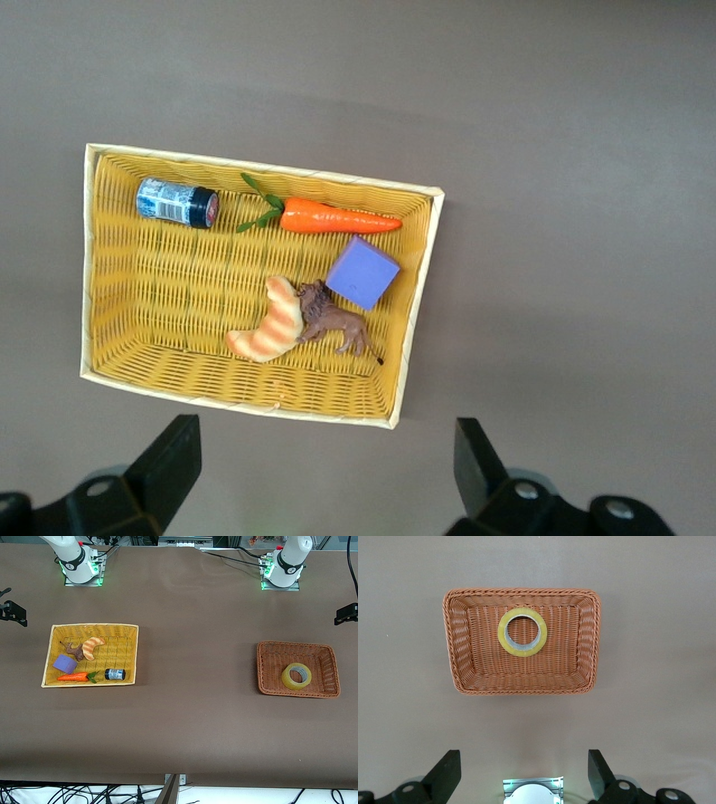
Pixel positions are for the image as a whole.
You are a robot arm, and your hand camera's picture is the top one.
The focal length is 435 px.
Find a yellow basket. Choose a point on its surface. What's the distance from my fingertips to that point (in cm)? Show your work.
Where the fingertips would meet: at (332, 427), depth ≈ 16.4 cm
Yellow basket: at (99, 268), depth ≈ 50.6 cm
Forward = object depth - fingertip depth = 50.6 - 16.4 = 34.2 cm
Right of the fingertips ≈ -29.6 cm
Down from the fingertips ≈ -6.1 cm
Distance = sqrt(forward^2 + right^2 + down^2) = sqrt(34.2^2 + (-29.6)^2 + (-6.1)^2) = 45.6 cm
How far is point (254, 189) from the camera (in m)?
0.503
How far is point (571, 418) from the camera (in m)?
0.587
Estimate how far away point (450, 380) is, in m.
0.578
